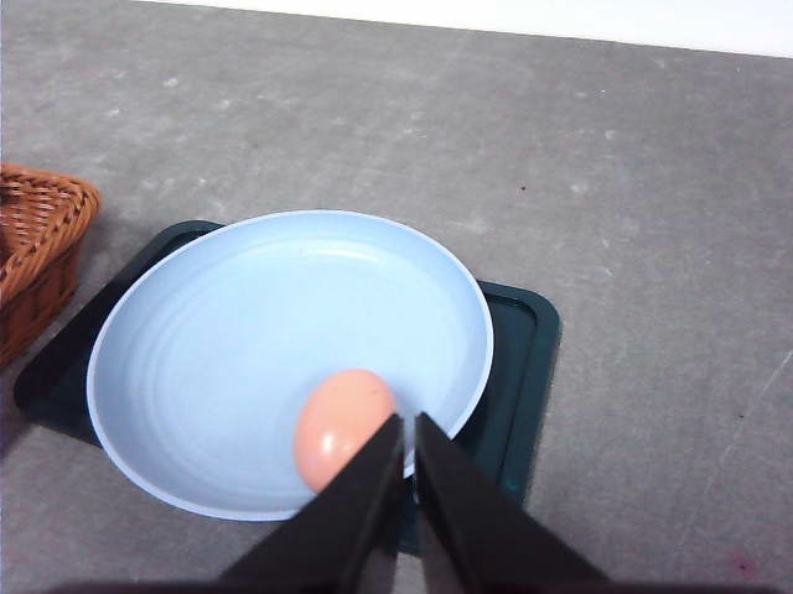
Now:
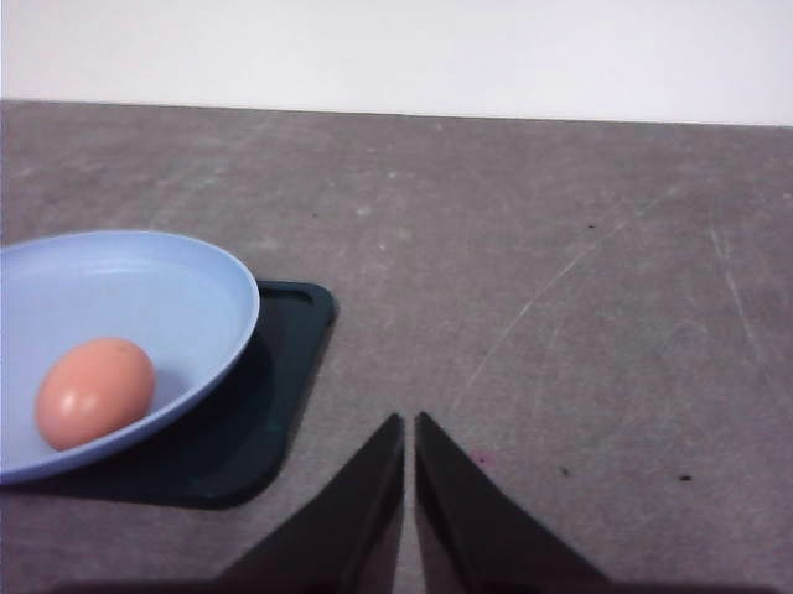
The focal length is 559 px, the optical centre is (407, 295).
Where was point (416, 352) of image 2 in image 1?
[657, 401]
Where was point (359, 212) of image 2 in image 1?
[575, 188]
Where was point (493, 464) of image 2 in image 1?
[757, 574]
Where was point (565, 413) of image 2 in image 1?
out of view
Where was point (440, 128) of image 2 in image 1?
[664, 65]
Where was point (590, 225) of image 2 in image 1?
out of view
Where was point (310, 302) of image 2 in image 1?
[534, 318]
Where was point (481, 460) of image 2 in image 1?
[742, 567]
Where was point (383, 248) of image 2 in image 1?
[606, 244]
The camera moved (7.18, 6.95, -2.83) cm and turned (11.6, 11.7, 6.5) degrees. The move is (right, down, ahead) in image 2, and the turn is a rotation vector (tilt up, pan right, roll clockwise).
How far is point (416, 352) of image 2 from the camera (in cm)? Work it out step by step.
Match in image 1: (657, 401)
Lens distortion: small
Corrected for the turn = (657, 401) rotated by (-11.6, -11.7, -6.5) degrees = (556, 490)
Disparity in x = 556 − 416 = 140 px
Pixels from centre = 556 − 407 = 149 px
Depth = (focal length × move right − pixels from centre × move ahead) / disparity = (559 × 7.18 − 149 × (-2.83)) / 140 = (4013.62 − (-421.67)) / 140 = 4435.29 / 140 = 31.7 cm
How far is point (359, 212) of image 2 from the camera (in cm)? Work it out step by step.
Match in image 1: (575, 188)
Lens distortion: small
Corrected for the turn = (575, 188) rotated by (-11.6, -11.7, -6.5) degrees = (448, 293)
Disparity in x = 448 − 359 = 89 px
Pixels from centre = 448 − 407 = 41 px
Depth = (focal length × move right − pixels from centre × move ahead) / disparity = (559 × 7.18 − 41 × (-2.83)) / 89 = (4013.62 − (-116.03)) / 89 = 4129.65 / 89 = 46.4 cm
